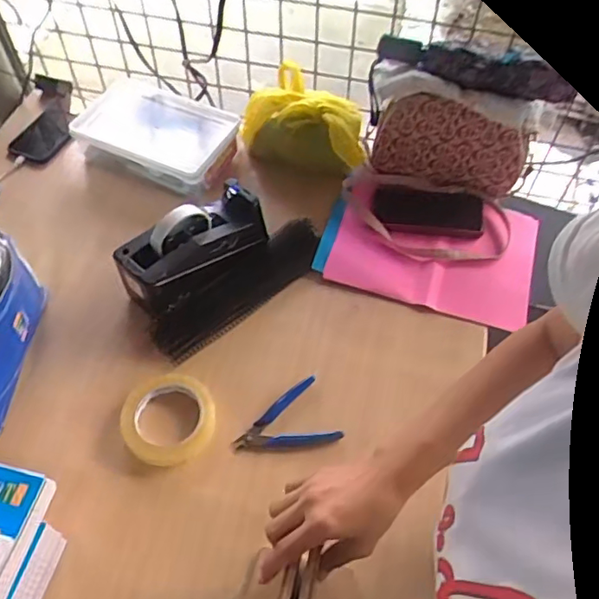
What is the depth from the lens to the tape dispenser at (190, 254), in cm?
75.6
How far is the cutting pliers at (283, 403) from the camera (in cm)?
66.6
